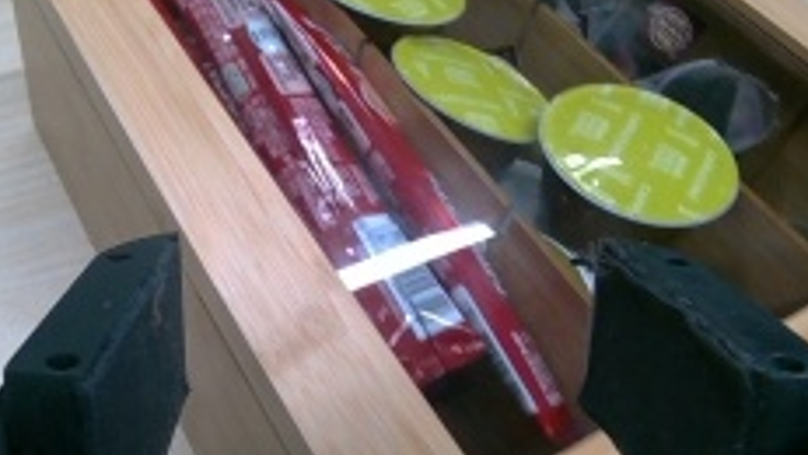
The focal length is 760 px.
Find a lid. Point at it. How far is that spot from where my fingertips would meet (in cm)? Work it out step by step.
Where the fingertips would meet: pixel (390, 306), depth ≈ 11.4 cm
Lid: pixel (641, 159), depth ≈ 19.8 cm
Forward = object depth − fingertip depth = 19.8 − 11.4 = 8.4 cm
Right of the fingertips ≈ 7.3 cm
Down from the fingertips ≈ -3.3 cm
Distance = √(forward² + right² + down²) = √(8.4² + 7.3² + (-3.3)²) = 11.6 cm
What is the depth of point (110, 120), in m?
0.176
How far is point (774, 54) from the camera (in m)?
0.247
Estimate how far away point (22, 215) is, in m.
0.256
